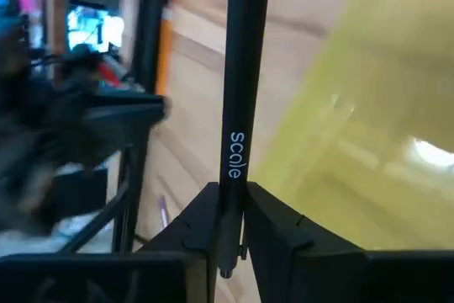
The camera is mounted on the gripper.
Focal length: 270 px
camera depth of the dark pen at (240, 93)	78 mm
